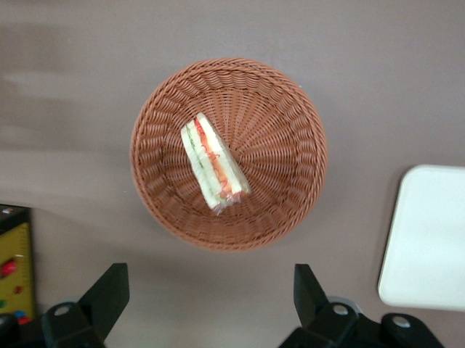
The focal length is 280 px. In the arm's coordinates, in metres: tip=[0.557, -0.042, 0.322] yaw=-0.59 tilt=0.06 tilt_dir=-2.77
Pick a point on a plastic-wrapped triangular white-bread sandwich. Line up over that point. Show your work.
Plastic-wrapped triangular white-bread sandwich: at (223, 183)
Spot straight below the gripper: (229, 185)
Gap right in the image ≈ -0.007 m
Gap up in the image ≈ 0.003 m
Image right, in the arm's axes = (cos(yaw), sin(yaw)) = (cos(-0.59), sin(-0.59)) = (0.831, -0.556)
Image up, in the arm's axes = (-sin(yaw), cos(yaw)) = (0.556, 0.831)
Move = gap right × image right + gap up × image up = -0.007 × (0.831, -0.556) + 0.003 × (0.556, 0.831) = (-0.004, 0.006) m
Goal = tip + move = (0.557, -0.042) + (-0.004, 0.006) = (0.553, -0.036) m
Length of the move = √((-0.004)² + 0.006²) = 0.007 m
Lined up already (within 0.02 m)? 0.007 < 0.02, so yes
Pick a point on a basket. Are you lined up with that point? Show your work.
Basket: at (262, 114)
Spot straight below the gripper: (229, 185)
Gap right in the image ≈ 0.049 m
Gap up in the image ≈ 0.088 m
Image right, in the arm's axes = (cos(yaw), sin(yaw)) = (cos(-0.59), sin(-0.59)) = (0.831, -0.556)
Image up, in the arm's axes = (-sin(yaw), cos(yaw)) = (0.556, 0.831)
Move = gap right × image right + gap up × image up = 0.049 × (0.831, -0.556) + 0.088 × (0.556, 0.831) = (0.090, 0.046) m
Goal = tip + move = (0.557, -0.042) + (0.090, 0.046) = (0.647, 0.004) m
Length of the move = √(0.090² + 0.046²) = 0.101 m
Lined up (within 0.02 m)? 0.101 ≥ 0.02, so no
